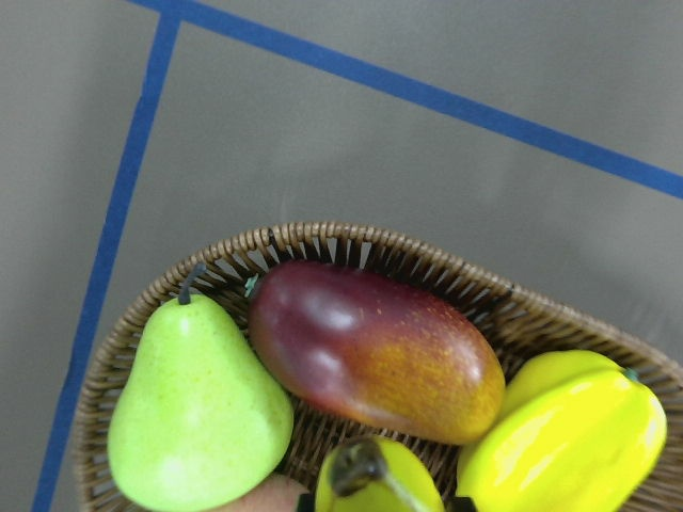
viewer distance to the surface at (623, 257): 0.249 m
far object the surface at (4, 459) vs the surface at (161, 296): the surface at (4, 459)
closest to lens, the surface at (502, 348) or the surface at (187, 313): the surface at (187, 313)
